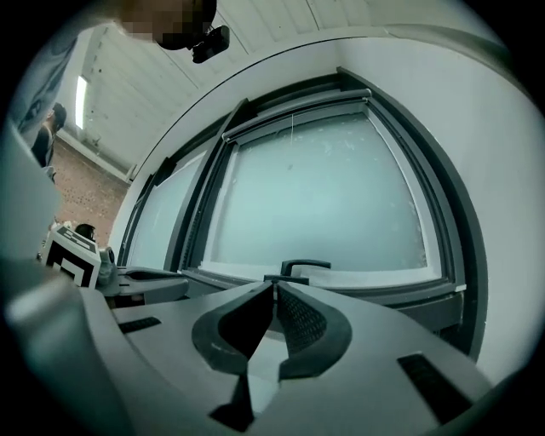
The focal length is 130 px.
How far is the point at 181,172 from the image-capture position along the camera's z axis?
3.496ft

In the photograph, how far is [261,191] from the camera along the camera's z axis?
0.519 metres

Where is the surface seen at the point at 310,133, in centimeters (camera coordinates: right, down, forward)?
(17.4, -40.7, 53.9)

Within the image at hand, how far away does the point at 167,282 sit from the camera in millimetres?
126

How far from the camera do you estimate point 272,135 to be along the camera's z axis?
25.73 inches

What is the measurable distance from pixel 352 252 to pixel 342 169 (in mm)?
276

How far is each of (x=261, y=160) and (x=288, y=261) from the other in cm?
49.6

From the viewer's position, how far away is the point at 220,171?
0.639m

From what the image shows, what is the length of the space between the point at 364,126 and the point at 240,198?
0.645m

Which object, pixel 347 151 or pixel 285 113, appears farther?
pixel 285 113

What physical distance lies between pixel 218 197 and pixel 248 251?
325mm

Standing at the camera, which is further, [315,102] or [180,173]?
[180,173]

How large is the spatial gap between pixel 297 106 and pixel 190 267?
855 millimetres

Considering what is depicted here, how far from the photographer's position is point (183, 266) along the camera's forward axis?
1.400ft

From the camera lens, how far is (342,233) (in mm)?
331

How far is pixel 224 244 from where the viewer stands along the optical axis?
498 mm

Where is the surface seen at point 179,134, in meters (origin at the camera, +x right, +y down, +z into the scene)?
(-1.267, -1.129, 1.313)

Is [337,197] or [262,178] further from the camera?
[262,178]

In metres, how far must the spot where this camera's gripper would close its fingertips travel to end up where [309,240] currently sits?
0.283

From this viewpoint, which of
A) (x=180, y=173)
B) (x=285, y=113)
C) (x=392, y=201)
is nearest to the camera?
(x=392, y=201)

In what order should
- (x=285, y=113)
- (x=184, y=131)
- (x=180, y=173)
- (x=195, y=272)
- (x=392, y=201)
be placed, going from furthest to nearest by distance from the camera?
(x=184, y=131) > (x=180, y=173) > (x=285, y=113) > (x=195, y=272) > (x=392, y=201)

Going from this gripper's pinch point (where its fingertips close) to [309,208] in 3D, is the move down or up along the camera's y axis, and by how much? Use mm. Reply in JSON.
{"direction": "up", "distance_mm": 85}

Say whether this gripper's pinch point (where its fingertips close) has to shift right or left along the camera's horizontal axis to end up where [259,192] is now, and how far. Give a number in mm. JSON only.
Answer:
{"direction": "left", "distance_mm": 53}

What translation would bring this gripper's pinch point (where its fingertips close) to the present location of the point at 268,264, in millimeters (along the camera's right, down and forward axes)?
(-9, 92, 284)

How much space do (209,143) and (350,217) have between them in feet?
5.139

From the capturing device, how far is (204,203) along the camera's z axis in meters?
0.546

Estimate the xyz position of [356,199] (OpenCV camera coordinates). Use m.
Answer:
(0.246, -0.056, 0.345)
